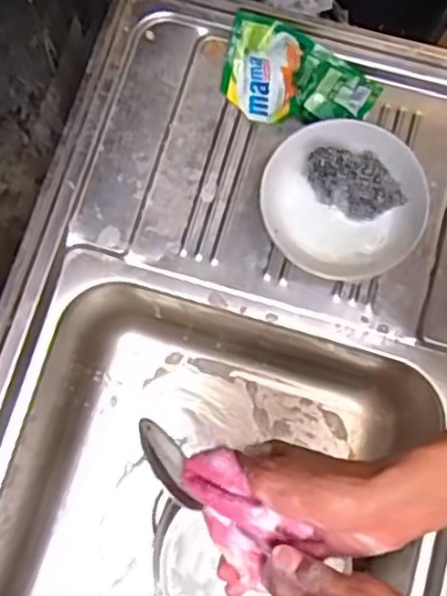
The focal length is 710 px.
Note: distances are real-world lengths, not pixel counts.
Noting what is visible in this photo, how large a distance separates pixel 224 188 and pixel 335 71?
0.155 meters

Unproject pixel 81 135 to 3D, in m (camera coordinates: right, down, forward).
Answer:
(-0.139, -0.160, 0.693)

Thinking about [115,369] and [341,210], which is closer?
[341,210]

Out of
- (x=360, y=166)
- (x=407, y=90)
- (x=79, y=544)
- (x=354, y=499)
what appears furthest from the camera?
(x=79, y=544)

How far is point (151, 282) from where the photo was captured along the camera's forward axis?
0.688 m

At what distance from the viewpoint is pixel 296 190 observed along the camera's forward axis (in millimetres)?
667

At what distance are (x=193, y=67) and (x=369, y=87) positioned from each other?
0.178 metres

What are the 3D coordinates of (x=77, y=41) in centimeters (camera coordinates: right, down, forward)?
(-16.3, -28.5, 78.0)

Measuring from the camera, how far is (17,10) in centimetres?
62.0

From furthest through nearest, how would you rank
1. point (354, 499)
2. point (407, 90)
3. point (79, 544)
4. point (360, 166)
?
point (79, 544)
point (407, 90)
point (360, 166)
point (354, 499)

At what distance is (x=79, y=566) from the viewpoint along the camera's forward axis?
31.61 inches

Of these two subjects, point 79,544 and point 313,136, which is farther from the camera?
point 79,544

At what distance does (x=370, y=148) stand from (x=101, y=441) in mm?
445

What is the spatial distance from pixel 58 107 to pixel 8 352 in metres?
0.284

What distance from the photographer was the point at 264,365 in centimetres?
81.6

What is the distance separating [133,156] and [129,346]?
232 millimetres

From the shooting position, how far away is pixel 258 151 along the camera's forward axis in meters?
0.699

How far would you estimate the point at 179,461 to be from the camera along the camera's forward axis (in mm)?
468

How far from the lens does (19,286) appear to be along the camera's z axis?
2.147ft

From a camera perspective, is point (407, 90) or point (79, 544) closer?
point (407, 90)

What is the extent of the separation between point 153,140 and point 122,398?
0.304 metres

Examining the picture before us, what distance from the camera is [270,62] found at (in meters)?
0.704

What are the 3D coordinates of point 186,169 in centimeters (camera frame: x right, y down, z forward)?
(-3.6, -12.7, 70.1)
